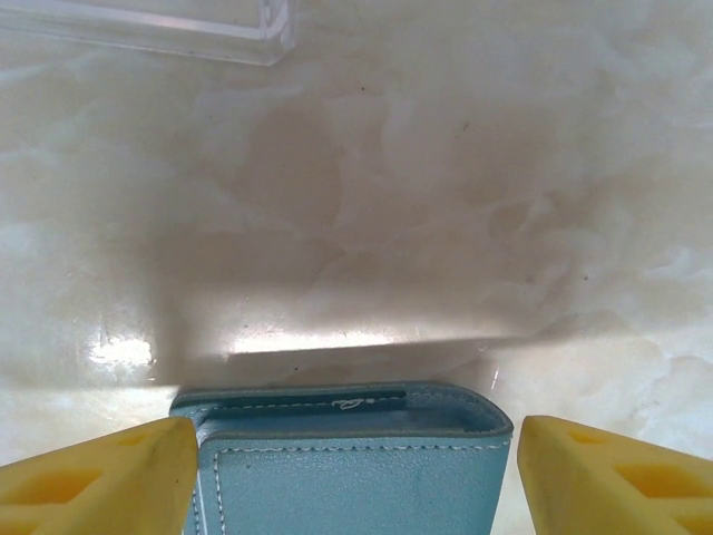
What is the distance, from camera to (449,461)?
0.094m

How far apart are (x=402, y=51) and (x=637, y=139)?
0.185 ft

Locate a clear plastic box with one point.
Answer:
(167, 28)

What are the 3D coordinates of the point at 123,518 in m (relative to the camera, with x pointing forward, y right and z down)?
(0.066, -0.036, 0.038)

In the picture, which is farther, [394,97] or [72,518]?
[394,97]

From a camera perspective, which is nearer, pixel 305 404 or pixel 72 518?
pixel 72 518

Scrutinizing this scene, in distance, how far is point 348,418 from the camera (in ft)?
0.336

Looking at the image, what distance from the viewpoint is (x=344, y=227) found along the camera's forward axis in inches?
3.80

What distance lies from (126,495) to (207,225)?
0.052 m

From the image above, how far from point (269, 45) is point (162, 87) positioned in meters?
0.022

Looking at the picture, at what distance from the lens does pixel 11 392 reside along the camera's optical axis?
0.334 feet

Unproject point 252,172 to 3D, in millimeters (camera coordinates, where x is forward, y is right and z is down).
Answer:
(90, -21, -21)

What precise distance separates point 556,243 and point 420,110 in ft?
0.148

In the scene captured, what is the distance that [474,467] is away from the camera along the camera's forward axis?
0.095m

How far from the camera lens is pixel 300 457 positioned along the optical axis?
3.66 inches

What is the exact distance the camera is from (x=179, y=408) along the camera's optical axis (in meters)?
0.105

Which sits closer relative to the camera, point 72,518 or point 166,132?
point 72,518

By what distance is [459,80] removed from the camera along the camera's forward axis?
0.289ft
